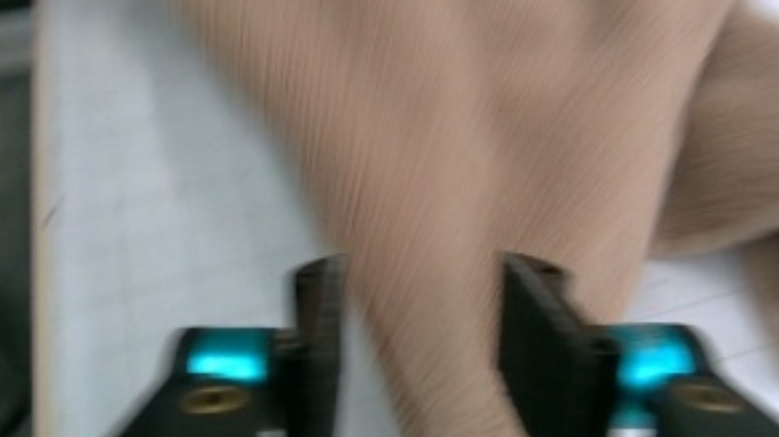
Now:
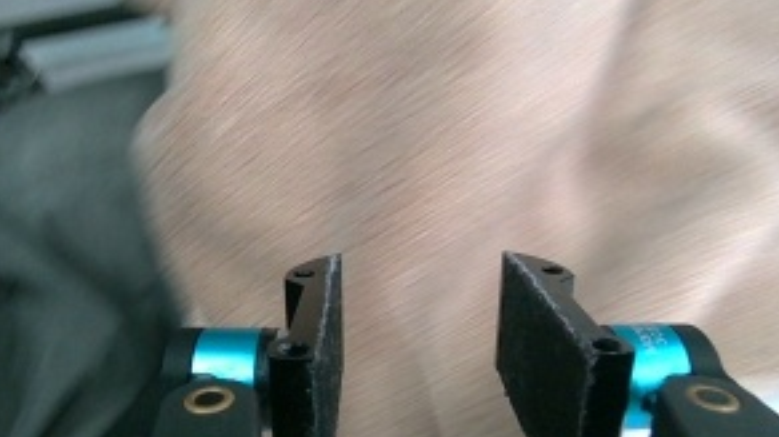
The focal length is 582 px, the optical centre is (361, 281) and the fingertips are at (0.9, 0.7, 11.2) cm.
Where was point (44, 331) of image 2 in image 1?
out of view
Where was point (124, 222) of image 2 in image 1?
[0, 229]
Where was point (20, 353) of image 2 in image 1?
out of view
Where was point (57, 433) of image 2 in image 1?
out of view
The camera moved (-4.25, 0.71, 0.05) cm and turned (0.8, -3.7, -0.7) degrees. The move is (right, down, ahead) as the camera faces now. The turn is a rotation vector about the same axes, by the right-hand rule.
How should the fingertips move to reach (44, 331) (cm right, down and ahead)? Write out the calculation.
Match in image 1: out of view, so can't triangulate
Depth by eye ≈ 28.9 cm
Right of the camera ≈ -15.9 cm
Down from the camera ≈ 2.5 cm
Offset = (right, down, depth) − fingertips = (-15.9, 2.5, 28.9) − (0.9, 0.7, 11.2) = (-16.8, 1.8, 17.7) cm
If I closed now, would that point be between the fingertips? no
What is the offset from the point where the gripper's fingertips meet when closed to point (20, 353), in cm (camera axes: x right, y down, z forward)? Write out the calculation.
Match in image 1: out of view, so can't triangulate
Depth by eye ≈ 28.2 cm
Right of the camera ≈ -16.7 cm
Down from the camera ≈ 3.5 cm
Offset = (right, down, depth) − fingertips = (-16.7, 3.5, 28.2) − (0.9, 0.7, 11.2) = (-17.6, 2.8, 17.0) cm
If I closed now, would that point be between the fingertips? no
